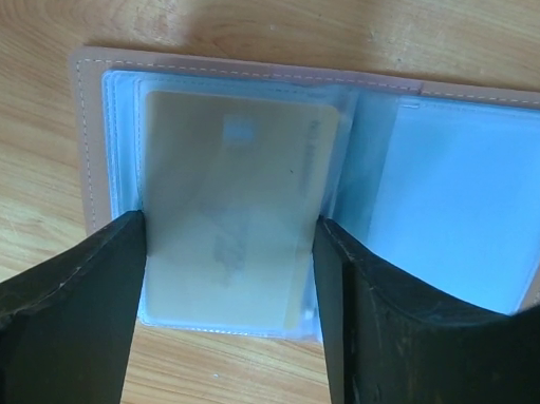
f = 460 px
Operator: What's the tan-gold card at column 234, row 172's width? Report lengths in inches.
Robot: 2.1 in.
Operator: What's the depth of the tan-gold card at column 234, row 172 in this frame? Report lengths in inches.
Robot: 5.2 in.
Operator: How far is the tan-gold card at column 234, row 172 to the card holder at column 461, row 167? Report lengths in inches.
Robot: 2.7 in.
